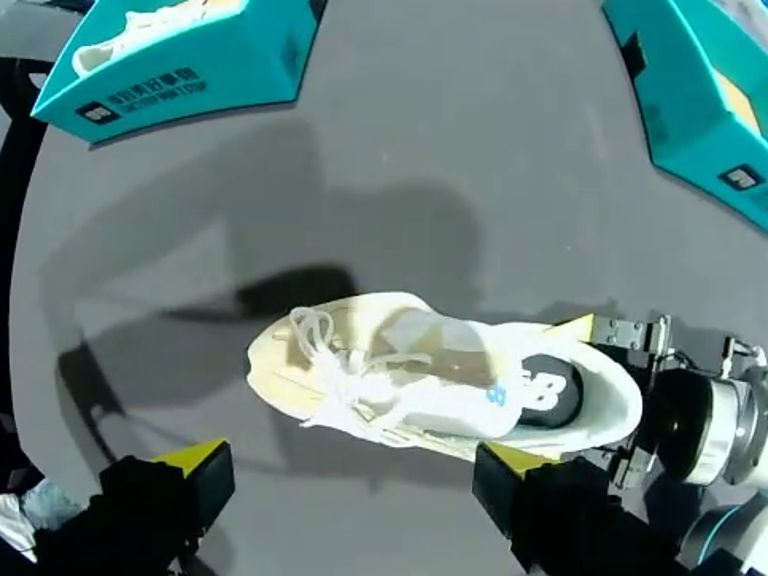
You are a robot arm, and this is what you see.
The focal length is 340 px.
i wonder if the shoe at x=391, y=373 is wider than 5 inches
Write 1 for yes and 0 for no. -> 0
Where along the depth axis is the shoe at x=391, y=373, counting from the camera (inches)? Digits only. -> 7.8
